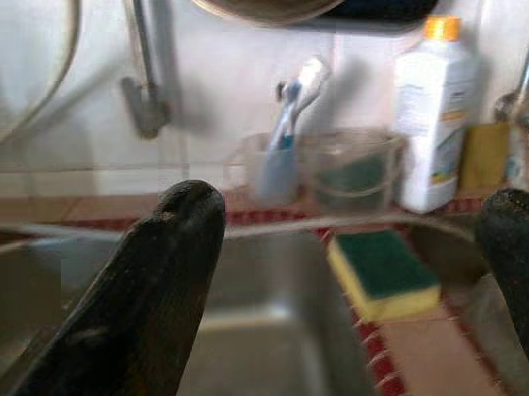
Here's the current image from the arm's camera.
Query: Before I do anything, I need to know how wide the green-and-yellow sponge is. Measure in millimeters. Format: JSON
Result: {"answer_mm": 73}
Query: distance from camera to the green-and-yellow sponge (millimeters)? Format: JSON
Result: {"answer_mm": 347}
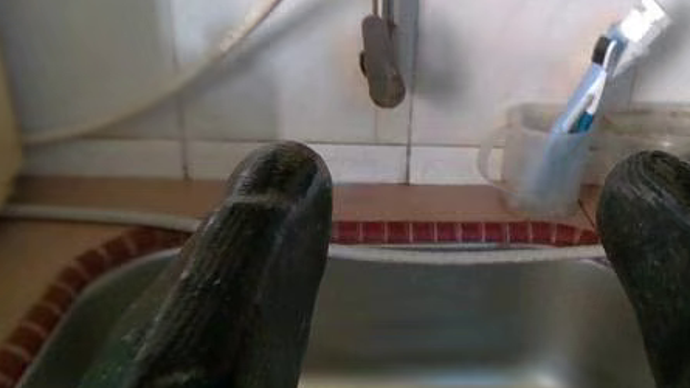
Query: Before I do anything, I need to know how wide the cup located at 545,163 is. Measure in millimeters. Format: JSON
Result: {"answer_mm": 92}
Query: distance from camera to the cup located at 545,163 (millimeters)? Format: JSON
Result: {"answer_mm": 482}
